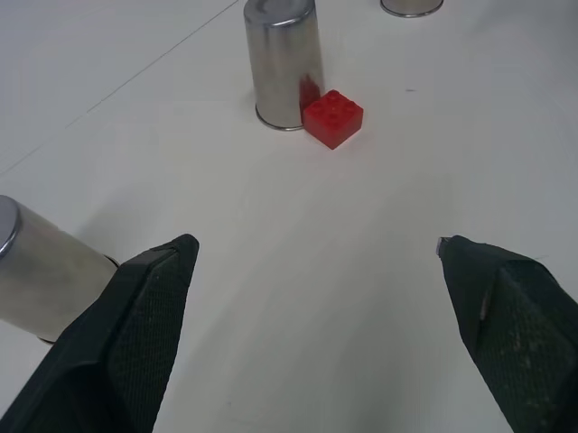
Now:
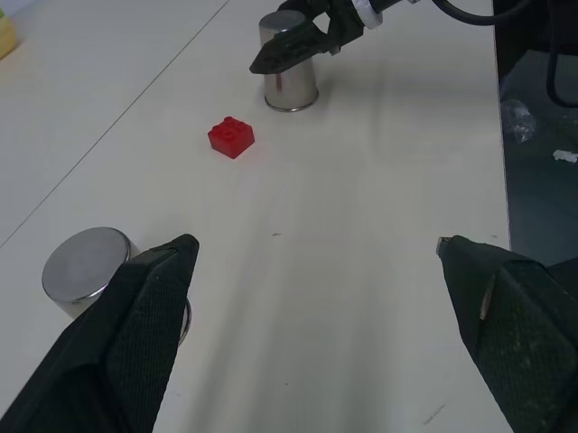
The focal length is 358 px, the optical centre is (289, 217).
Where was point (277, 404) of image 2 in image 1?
[376, 222]
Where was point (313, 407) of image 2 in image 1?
[408, 233]
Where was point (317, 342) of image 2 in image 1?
[426, 186]
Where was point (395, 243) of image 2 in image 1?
[532, 127]
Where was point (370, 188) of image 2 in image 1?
[522, 74]
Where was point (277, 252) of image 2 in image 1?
[407, 108]
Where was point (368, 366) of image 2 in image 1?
[471, 218]
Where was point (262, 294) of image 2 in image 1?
[383, 138]
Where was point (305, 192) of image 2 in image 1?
[449, 65]
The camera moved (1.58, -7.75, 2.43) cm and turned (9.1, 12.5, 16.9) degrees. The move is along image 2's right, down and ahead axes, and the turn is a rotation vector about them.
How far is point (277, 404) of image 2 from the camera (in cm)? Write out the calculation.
In image 1: (376, 222)
Lens distortion: small
With the camera's turn undone = (376, 222) rotated by (-9.1, -12.5, -16.9) degrees = (304, 264)
Shift in y = 264 − 404 = -140 px
Pixels from centre = 264 − 217 = 47 px
Depth = (focal length × move down − pixels from centre × move ahead) / shift = (358 × (-7.75) − 47 × 2.43) / (-140) = (-2774.5 − 114.21) / (-140) = -2888.71 / (-140) = 20.6 cm
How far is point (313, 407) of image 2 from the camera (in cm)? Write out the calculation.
In image 1: (408, 233)
Lens distortion: small
With the camera's turn undone = (408, 233) rotated by (-9.1, -12.5, -16.9) degrees = (335, 265)
Shift in y = 265 − 407 = -142 px
Pixels from centre = 265 − 217 = 48 px
Depth = (focal length × move down − pixels from centre × move ahead) / shift = (358 × (-7.75) − 48 × 2.43) / (-142) = (-2774.5 − 116.64) / (-142) = -2891.14 / (-142) = 20.4 cm
